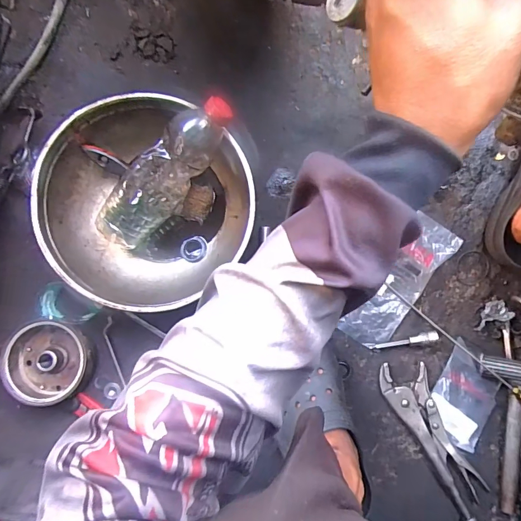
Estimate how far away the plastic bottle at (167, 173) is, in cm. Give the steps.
Endpoints: (96, 161), (232, 110)
Actual span ≈ 17.8 cm
Span in pixels = √((232 - 96)² + (161 - 110)²) = 145 px
Focal length ≈ 400 px
Depth = focal length · actual span / span in pixels = 400 · 17.8 / 145 = 49.1 cm
